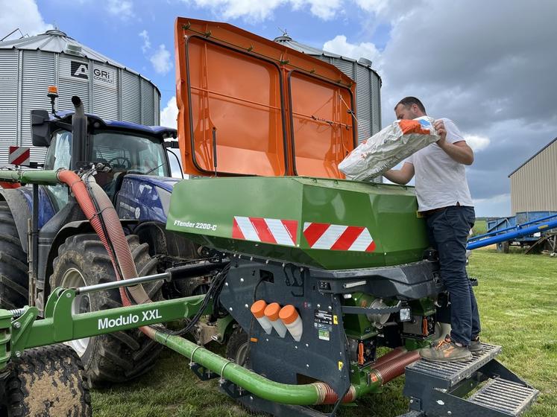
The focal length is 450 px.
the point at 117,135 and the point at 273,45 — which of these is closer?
the point at 273,45

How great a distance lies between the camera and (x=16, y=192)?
4887 mm

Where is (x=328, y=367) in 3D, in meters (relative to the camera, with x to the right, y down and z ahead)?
(0.26, 0.84, 2.37)

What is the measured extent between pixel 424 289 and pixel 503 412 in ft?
2.26

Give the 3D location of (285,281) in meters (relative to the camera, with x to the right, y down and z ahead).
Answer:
(0.04, 0.41, 2.51)

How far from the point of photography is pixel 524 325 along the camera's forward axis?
5734 millimetres

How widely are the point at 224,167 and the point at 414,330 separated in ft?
5.68

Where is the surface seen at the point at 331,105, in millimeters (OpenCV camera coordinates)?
(494, -964, 4188)

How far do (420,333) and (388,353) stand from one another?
269mm

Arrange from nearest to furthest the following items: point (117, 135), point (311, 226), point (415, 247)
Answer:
point (311, 226)
point (415, 247)
point (117, 135)

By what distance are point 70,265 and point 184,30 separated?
1.98 m

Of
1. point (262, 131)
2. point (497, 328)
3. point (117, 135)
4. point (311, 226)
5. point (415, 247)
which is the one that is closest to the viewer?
point (311, 226)

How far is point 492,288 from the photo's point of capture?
8.61m

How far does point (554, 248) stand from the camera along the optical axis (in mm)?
16438

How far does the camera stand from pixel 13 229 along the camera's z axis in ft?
15.7

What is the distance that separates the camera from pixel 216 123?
3303mm

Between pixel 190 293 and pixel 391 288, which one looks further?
pixel 190 293

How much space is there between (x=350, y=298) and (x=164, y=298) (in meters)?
1.95

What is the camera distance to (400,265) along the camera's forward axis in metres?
2.53

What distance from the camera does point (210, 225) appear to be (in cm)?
268

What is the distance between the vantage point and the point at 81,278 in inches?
139

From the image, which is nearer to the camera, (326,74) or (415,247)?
(415,247)

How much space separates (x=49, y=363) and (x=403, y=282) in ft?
6.50
